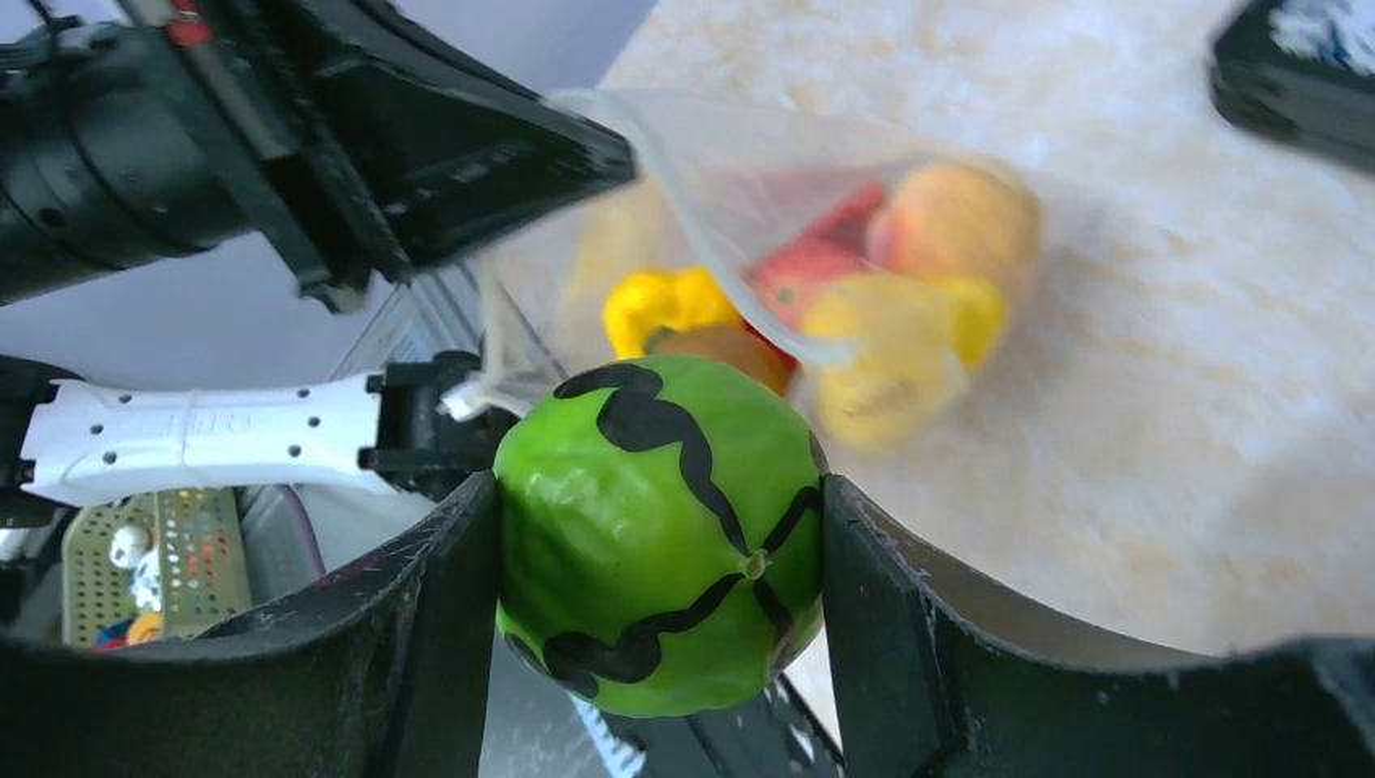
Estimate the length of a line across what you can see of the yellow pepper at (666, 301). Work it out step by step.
Actual size ≈ 3.2 cm
Opposite edges: (657, 269), (675, 331)
Apparent size = sqrt((675 - 657)^2 + (331 - 269)^2) = 65 px
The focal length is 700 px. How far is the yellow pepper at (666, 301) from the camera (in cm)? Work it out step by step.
Distance = focal length * actual size / apparent size = 700 * 3.2 / 65 = 34.5 cm
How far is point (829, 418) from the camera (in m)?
0.286
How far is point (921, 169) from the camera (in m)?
0.319
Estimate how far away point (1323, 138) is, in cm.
30.3
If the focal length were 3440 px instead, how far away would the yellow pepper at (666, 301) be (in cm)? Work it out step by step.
Distance = focal length * actual size / apparent size = 3440 * 3.2 / 65 = 169.4 cm
